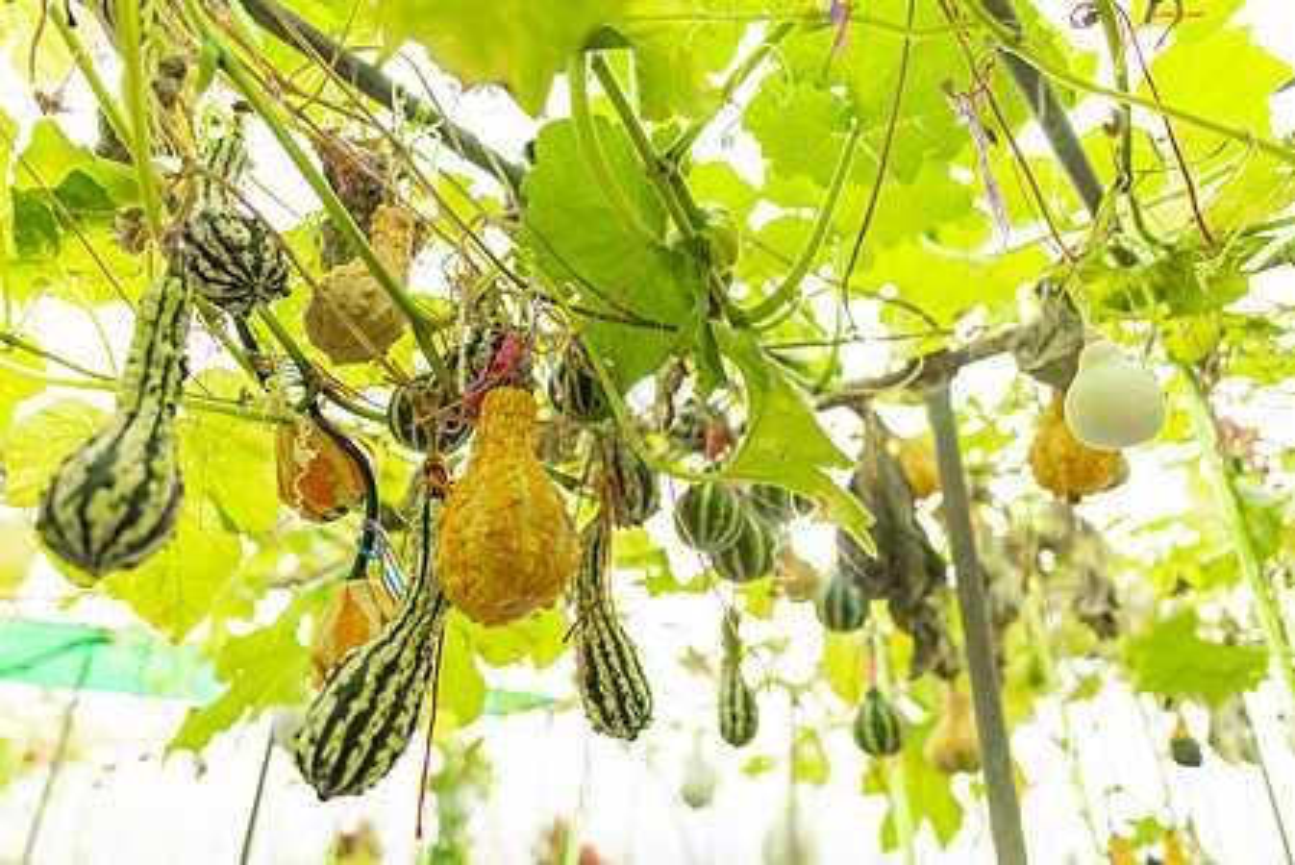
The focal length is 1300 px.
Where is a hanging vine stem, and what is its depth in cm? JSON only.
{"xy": [601, 157], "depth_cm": 70.0}
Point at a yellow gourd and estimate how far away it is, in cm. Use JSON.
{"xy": [506, 520], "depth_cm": 65.9}
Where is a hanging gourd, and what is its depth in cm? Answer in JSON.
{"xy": [379, 681], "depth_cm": 63.4}
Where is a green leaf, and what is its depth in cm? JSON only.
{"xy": [610, 255], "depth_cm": 81.4}
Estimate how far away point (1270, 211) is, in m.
1.019
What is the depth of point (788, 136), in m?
1.025
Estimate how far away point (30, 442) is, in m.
1.035
